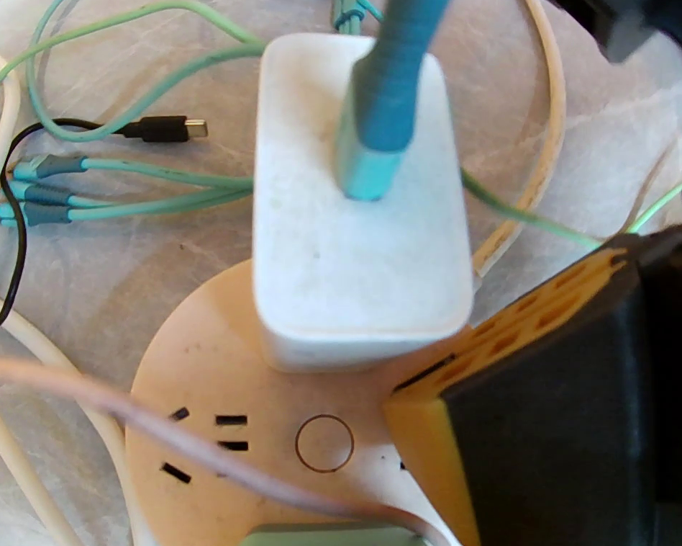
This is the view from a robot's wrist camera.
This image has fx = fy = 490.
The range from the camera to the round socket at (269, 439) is 0.111 m.
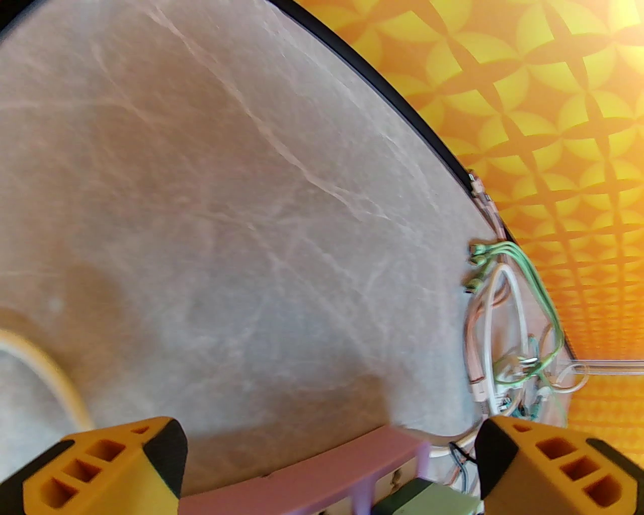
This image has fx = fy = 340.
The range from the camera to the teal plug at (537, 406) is 0.389 m.
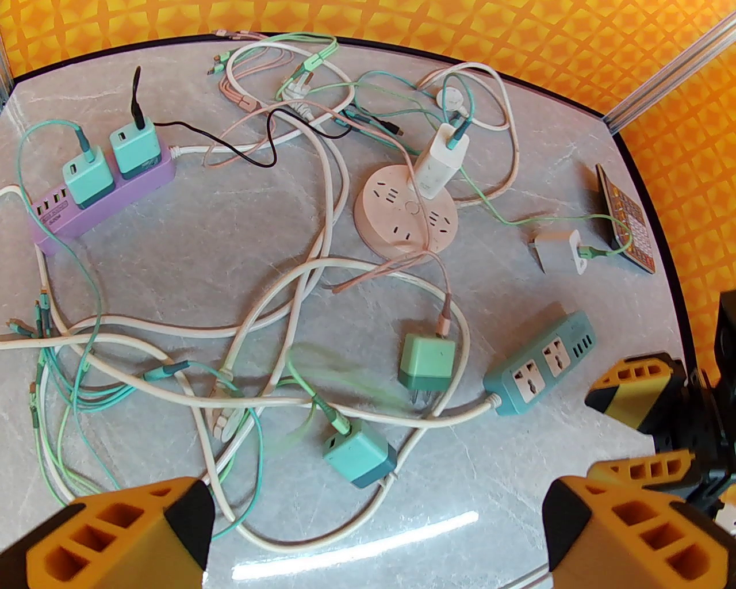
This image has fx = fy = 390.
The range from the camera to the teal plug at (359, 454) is 0.280 m.
